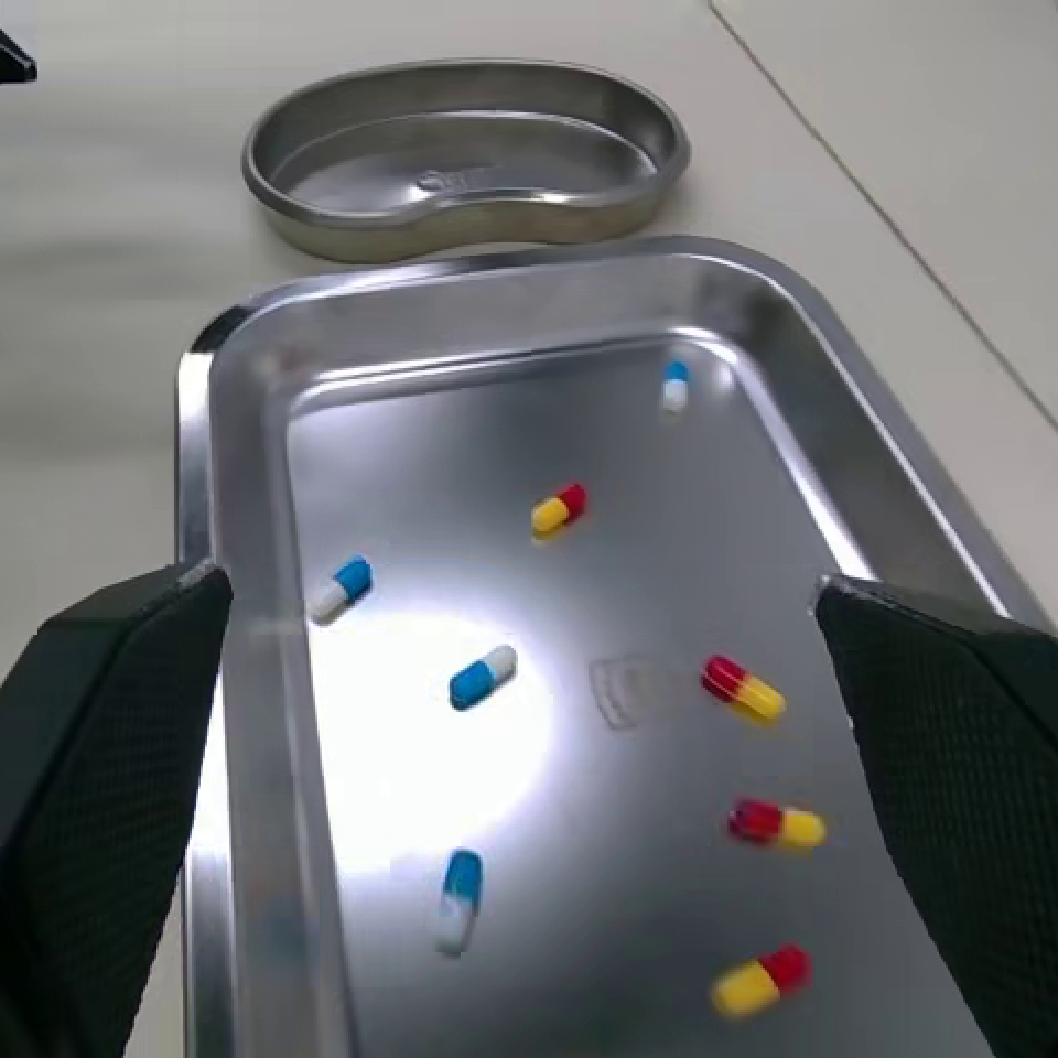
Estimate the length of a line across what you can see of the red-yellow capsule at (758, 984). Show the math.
Real size ≈ 2.3 cm
Opposite edges: (714, 1006), (807, 960)
Apparent size = √((807 - 714)² + (1006 - 960)²) = 104 px
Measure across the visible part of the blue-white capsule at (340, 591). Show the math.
Real size ≈ 2.1 cm
Opposite edges: (313, 619), (368, 565)
Apparent size = √((368 - 313)² + (619 - 565)²) = 77 px
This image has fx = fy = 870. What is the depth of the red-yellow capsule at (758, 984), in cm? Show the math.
Depth = focal length · real size / apparent size = 870 · 2.3 / 104 = 19.2 cm
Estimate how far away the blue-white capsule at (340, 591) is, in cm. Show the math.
Depth = focal length · real size / apparent size = 870 · 2.1 / 77 = 23.7 cm
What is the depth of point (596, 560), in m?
0.249
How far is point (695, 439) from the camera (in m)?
0.276
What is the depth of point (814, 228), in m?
0.345
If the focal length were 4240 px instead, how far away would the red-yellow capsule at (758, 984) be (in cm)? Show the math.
Depth = focal length · real size / apparent size = 4240 · 2.3 / 104 = 93.8 cm
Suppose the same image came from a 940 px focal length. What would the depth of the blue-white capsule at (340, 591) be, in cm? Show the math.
Depth = focal length · real size / apparent size = 940 · 2.1 / 77 = 25.6 cm
